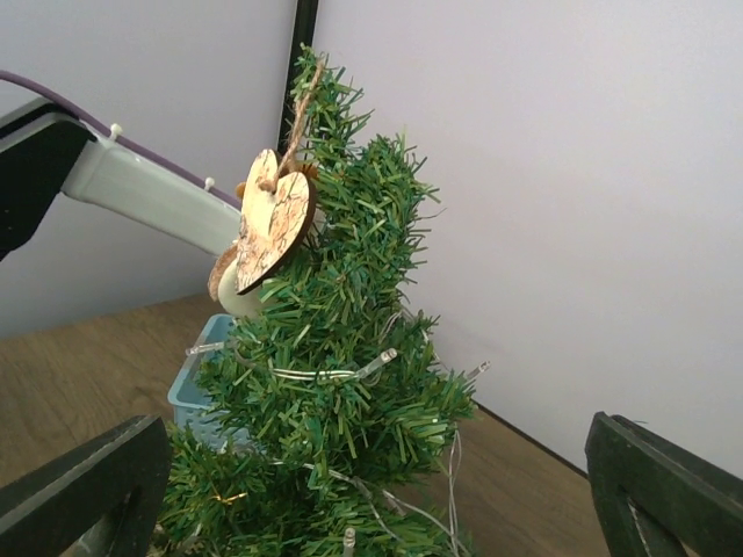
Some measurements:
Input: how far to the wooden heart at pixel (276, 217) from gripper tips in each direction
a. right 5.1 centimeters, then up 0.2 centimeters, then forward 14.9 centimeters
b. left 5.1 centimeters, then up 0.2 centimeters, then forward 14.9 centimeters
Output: b. left 5.1 centimeters, then up 0.2 centimeters, then forward 14.9 centimeters
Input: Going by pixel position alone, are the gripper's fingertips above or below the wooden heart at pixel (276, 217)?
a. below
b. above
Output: a. below
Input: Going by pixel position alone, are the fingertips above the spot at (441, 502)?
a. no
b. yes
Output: b. yes
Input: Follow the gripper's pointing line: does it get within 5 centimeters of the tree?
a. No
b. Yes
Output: a. No
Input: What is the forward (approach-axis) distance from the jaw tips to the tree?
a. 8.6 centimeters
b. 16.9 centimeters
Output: a. 8.6 centimeters
